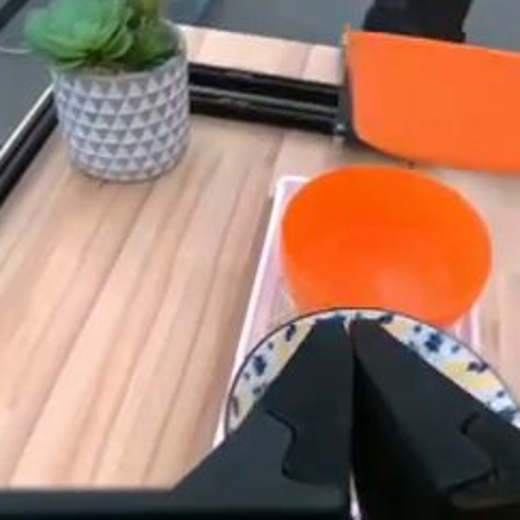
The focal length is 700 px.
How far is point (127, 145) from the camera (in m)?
0.68
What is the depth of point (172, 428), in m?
0.53
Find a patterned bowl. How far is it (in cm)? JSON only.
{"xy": [475, 368], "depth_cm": 29.3}
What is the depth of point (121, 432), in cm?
52.2
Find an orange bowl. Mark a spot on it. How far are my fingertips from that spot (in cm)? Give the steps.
Where the fingertips would meet: at (351, 358), depth ≈ 11.0 cm
Orange bowl: at (383, 233), depth ≈ 44.2 cm
Forward = object depth - fingertip depth = 44.2 - 11.0 = 33.2 cm
Right of the fingertips ≈ 5.1 cm
Down from the fingertips ≈ -2.1 cm
Straight-line distance = sqrt(forward^2 + right^2 + down^2) = sqrt(33.2^2 + 5.1^2 + (-2.1)^2) = 33.7 cm
